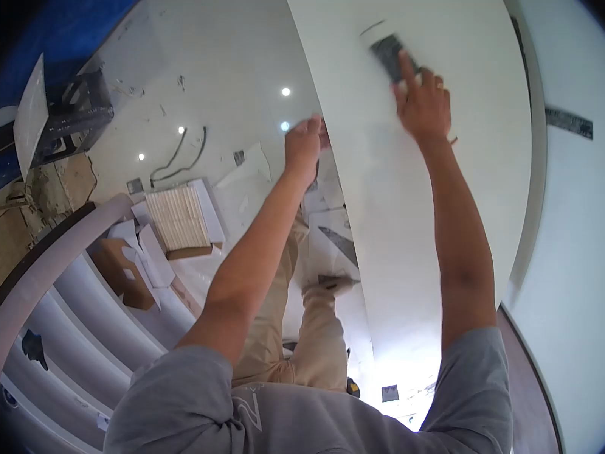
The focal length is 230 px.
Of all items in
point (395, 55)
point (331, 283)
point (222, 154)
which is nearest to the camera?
point (395, 55)

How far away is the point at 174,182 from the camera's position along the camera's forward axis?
904 mm

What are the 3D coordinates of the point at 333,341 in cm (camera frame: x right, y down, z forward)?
(8.7, 33.1, 61.5)

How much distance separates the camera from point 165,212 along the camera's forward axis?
3.111 feet

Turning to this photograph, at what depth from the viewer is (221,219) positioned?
0.97 m

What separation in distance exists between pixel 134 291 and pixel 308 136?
1167 millimetres

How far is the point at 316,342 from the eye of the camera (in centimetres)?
58.5

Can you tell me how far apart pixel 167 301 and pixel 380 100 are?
1.33m

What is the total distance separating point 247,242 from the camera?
321mm

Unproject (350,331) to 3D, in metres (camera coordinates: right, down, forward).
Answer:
(0.289, 0.633, 1.294)

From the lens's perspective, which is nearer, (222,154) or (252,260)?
(252,260)

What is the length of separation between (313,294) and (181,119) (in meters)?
0.96

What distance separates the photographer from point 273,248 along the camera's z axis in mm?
331

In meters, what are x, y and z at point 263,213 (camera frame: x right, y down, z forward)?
(-0.056, -0.020, 0.334)

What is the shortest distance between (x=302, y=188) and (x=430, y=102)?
0.25 metres

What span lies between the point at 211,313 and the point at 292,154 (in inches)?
10.29

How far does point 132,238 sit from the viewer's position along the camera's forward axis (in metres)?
0.83

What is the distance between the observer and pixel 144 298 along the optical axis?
3.175 ft

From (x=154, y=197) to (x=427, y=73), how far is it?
3.634ft

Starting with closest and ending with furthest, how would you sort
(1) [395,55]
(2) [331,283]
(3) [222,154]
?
1. (1) [395,55]
2. (3) [222,154]
3. (2) [331,283]

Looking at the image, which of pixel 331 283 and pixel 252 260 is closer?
pixel 252 260

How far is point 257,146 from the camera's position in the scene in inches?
33.75
